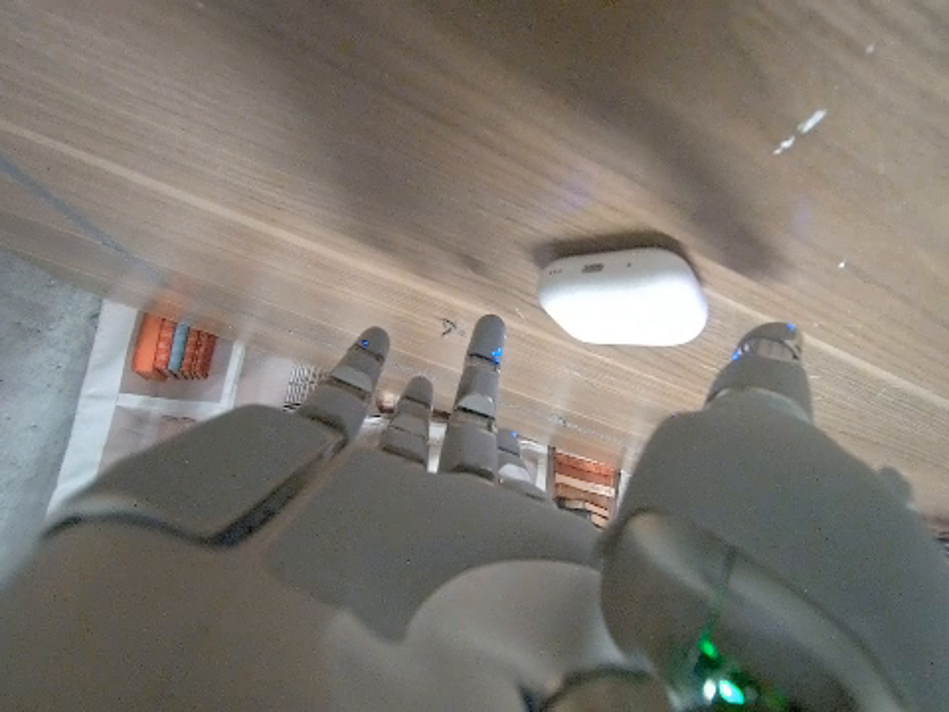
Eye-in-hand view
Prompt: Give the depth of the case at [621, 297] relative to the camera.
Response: approx. 0.151 metres

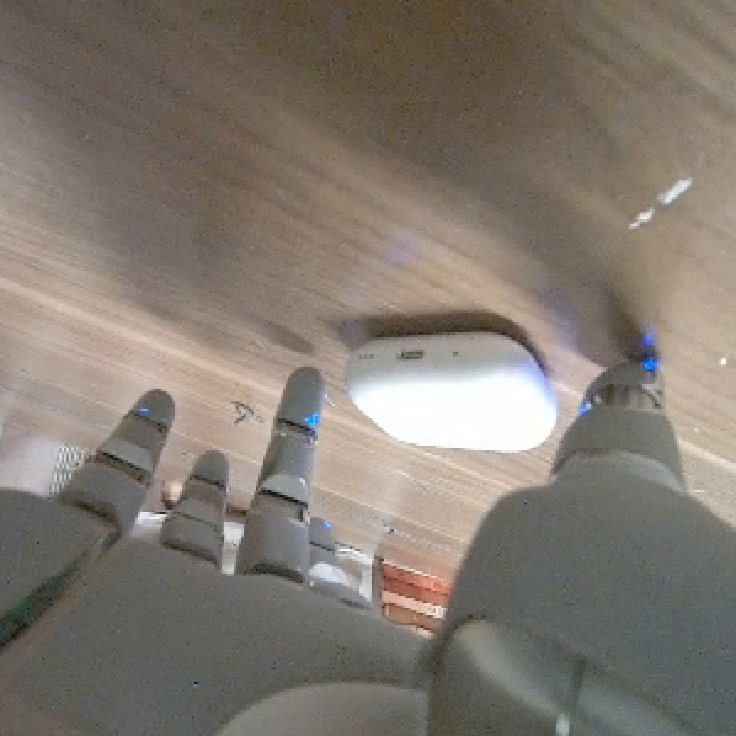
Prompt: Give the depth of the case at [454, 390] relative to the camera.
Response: approx. 0.149 metres

